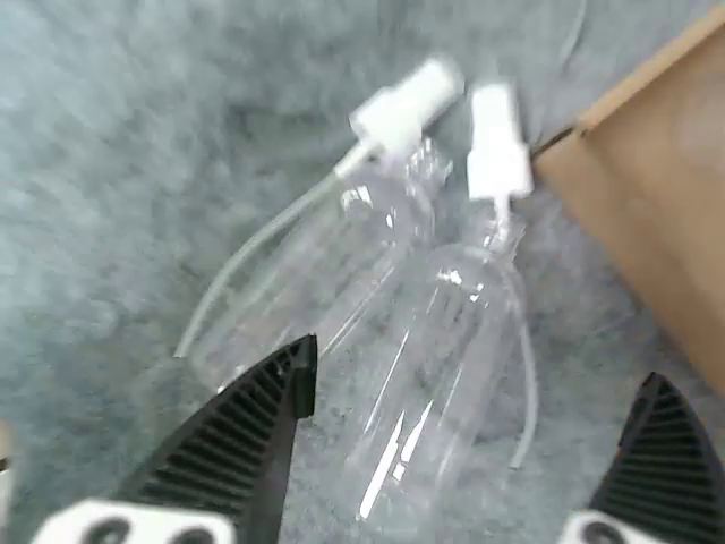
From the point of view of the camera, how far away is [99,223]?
0.702 ft

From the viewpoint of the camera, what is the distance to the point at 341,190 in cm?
21.0

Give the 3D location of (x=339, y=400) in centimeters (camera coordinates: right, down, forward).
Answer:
(-1.4, 5.2, 20.6)

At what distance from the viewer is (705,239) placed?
0.20 metres

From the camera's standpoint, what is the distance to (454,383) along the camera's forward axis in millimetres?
204

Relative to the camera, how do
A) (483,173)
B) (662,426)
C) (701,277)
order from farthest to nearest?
(483,173) → (701,277) → (662,426)

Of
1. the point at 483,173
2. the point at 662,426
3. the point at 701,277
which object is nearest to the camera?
the point at 662,426

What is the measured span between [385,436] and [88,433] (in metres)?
0.12

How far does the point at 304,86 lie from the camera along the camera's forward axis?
213mm

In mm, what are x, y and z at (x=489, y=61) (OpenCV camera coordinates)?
(48, -87, 210)

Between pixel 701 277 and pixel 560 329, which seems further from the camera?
pixel 560 329

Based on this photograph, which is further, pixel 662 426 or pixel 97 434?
pixel 97 434

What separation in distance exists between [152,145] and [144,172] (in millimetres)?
12

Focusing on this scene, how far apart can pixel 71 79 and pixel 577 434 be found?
0.836 feet

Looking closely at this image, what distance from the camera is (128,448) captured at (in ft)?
0.69

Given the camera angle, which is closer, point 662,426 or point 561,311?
point 662,426

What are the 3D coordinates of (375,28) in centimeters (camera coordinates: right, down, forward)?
(0.1, -10.1, 21.3)

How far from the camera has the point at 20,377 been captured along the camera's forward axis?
0.698 ft

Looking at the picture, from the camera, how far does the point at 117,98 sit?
0.22m

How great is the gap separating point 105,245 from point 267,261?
0.07 meters

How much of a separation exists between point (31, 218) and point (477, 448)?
0.21 m

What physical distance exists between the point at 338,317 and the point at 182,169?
3.53 inches

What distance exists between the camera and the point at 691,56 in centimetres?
20.7
